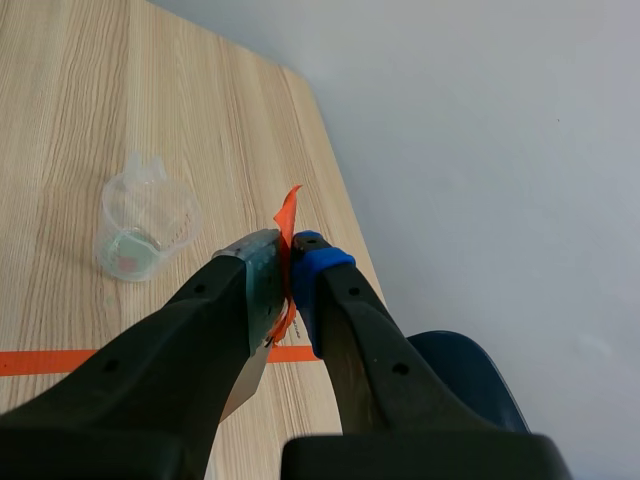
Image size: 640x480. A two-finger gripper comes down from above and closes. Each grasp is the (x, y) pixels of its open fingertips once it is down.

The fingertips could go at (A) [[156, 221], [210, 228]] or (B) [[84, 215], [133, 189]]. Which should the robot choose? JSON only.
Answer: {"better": "A", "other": "finger_hits_object"}

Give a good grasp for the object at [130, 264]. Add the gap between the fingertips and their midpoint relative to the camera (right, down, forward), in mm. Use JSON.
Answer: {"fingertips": [[85, 180], [134, 221]], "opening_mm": 60, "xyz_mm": [-212, -35, 381]}

